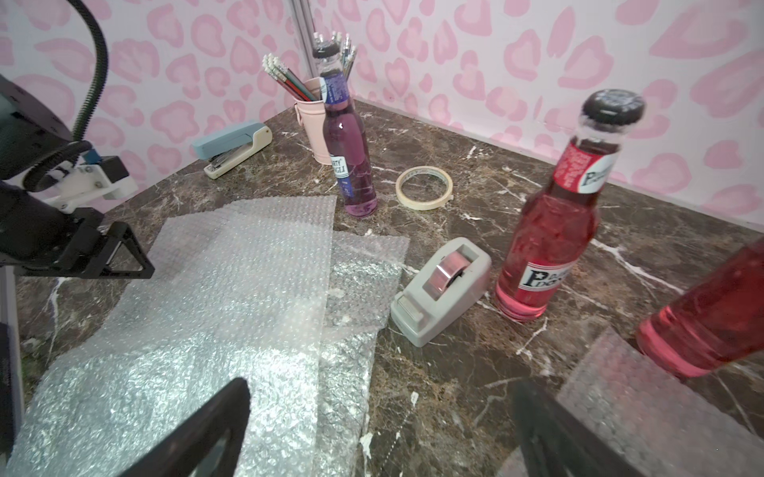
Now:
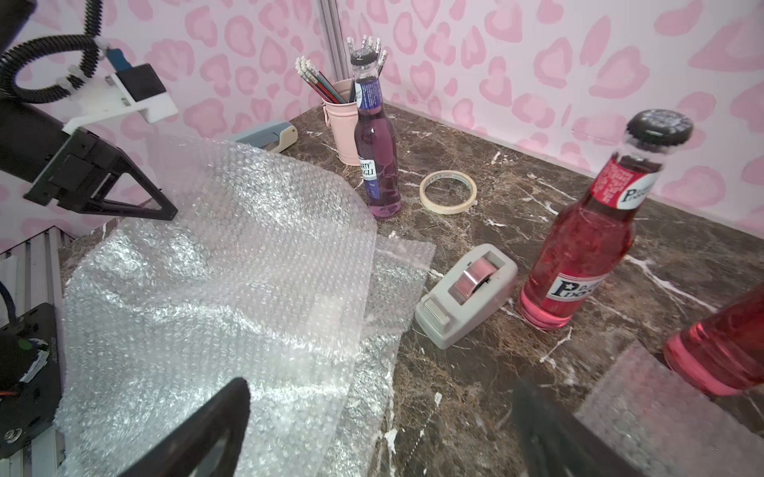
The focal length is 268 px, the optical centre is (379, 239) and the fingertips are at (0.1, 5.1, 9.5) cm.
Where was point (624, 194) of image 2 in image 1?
[584, 177]
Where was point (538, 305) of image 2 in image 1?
[513, 296]
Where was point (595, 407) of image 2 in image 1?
[570, 397]
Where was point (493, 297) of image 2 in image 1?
[467, 291]
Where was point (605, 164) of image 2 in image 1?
[565, 148]
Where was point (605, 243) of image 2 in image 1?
[569, 229]
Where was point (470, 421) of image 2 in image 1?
[447, 420]
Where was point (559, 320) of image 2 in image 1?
[533, 310]
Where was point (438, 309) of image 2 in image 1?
[412, 306]
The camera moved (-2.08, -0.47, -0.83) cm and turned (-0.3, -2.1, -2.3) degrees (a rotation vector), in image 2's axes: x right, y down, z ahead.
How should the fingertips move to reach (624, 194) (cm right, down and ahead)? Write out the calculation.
In image 1: (584, 177)
Lens distortion: small
Corrected for the turn = (584, 177) rotated by (0.3, 2.1, 2.3) degrees = (603, 182)
Parallax in x = 603 - 624 = -21 px
Pixels from centre = 603 - 379 = 224 px
Depth = (focal length · move right - pixels from centre · move ahead) / parallax = (268 · (-2.08) - 224 · (-0.83)) / (-21) = (-557.44 - (-185.92)) / (-21) = -371.52 / (-21) = 17.7 cm
Right of the camera ≈ 16.3 cm
Down from the camera ≈ -2.8 cm
From the fingertips = (right, down, depth) - fingertips = (16.3, -2.8, 17.7) - (0.1, 5.1, 9.5) = (16.2, -7.9, 8.2) cm
Between the fingers? no
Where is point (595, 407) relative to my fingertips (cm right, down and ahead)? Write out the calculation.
In image 1: (570, 397)
Lens distortion: small
Corrected for the turn = (570, 397) rotated by (0.3, 2.1, 2.3) degrees = (578, 407)
Parallax in x = 578 - 595 = -17 px
Pixels from centre = 578 - 379 = 199 px
Depth = (focal length · move right - pixels from centre · move ahead) / parallax = (268 · (-2.08) - 199 · (-0.83)) / (-17) = (-557.44 - (-165.17)) / (-17) = -392.27 / (-17) = 23.1 cm
Right of the camera ≈ 18.7 cm
Down from the camera ≈ 13.6 cm
From the fingertips = (right, down, depth) - fingertips = (18.7, 13.6, 23.1) - (0.1, 5.1, 9.5) = (18.6, 8.5, 13.6) cm
Between the fingers? no
